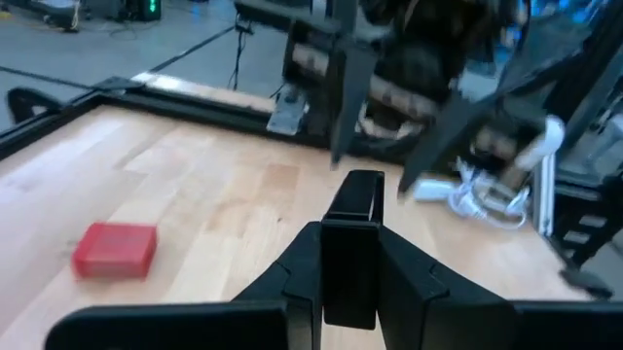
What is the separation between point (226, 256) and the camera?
320 mm

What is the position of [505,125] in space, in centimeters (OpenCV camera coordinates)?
(13.1, -3.6, 21.3)

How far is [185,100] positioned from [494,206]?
0.535m

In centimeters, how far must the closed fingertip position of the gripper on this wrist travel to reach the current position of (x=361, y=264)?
2.2

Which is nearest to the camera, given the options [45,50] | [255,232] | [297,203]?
[255,232]

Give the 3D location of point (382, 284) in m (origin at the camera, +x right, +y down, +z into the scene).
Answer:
(0.018, 0.028, 0.083)

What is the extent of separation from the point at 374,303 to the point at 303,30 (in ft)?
0.660

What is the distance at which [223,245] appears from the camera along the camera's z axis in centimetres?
33.1

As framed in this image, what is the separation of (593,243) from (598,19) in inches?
16.38

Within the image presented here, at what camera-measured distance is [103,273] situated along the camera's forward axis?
0.268m

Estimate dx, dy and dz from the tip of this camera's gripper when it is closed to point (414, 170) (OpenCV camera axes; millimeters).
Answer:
(49, -24, 76)

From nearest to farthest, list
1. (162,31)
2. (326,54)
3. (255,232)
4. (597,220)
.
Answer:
(326,54)
(255,232)
(597,220)
(162,31)

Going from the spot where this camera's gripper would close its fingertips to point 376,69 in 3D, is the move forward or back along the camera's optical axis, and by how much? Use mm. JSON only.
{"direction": "forward", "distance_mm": 110}

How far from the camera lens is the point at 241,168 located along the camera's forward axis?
0.452 meters

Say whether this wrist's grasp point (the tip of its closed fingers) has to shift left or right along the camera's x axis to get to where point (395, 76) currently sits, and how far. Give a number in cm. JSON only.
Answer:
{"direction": "right", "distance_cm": 4.6}

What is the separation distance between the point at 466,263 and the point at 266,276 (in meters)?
0.379

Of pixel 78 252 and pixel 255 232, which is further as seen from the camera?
pixel 255 232

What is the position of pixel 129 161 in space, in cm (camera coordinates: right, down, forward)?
(-24.2, -2.2, 41.3)

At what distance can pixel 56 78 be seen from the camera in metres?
2.343

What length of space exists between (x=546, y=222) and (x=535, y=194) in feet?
0.143

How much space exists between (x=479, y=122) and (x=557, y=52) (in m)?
0.384

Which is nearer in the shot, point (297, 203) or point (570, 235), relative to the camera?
point (297, 203)

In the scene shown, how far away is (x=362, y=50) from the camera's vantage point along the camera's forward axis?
0.202m

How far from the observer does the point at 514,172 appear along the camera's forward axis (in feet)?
1.570

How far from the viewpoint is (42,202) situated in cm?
32.8

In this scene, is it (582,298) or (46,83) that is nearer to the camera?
(582,298)

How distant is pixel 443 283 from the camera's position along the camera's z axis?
6.4 cm
